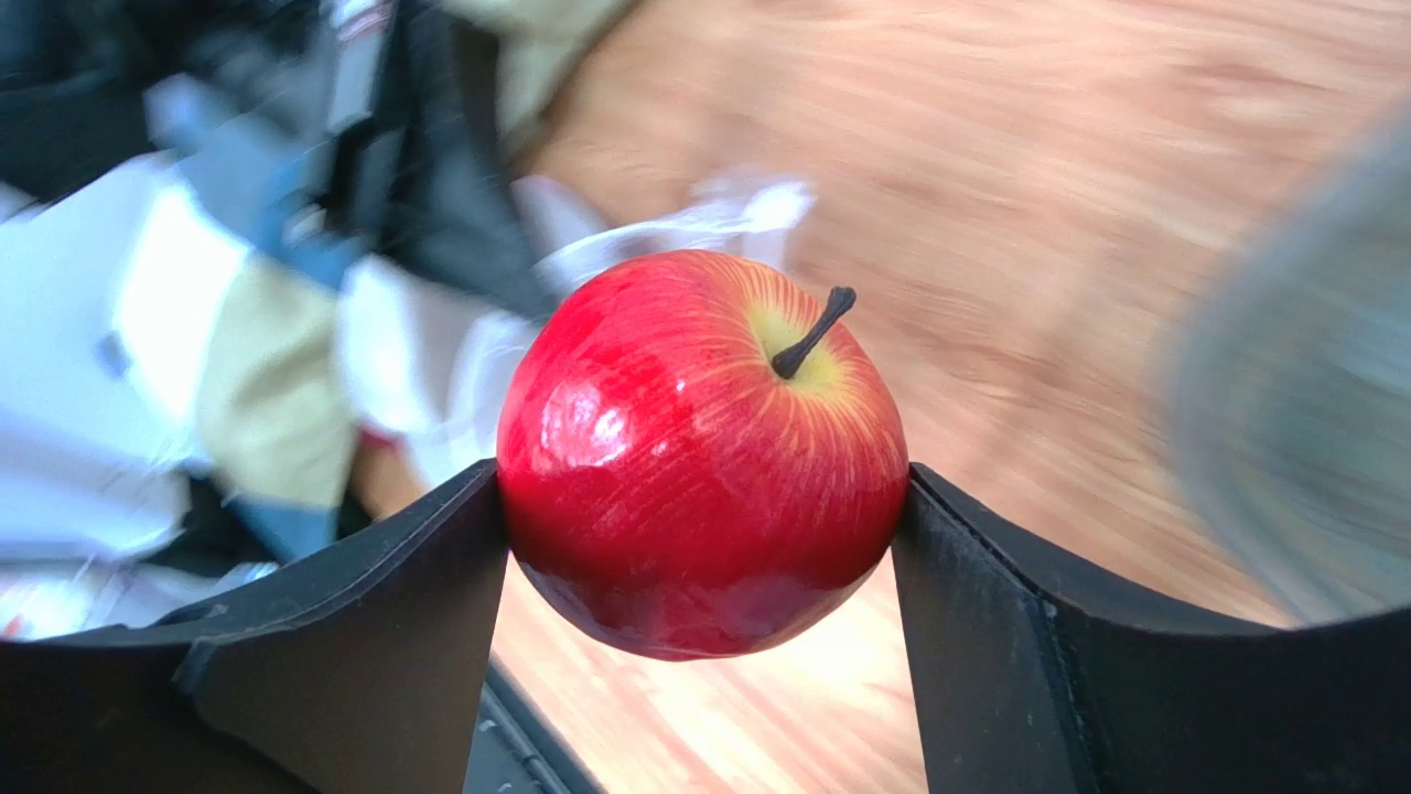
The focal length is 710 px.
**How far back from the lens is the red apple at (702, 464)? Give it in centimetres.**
Looking through the camera, the red apple at (702, 464) is about 11.4 cm away.

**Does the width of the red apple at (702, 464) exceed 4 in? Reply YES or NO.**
NO

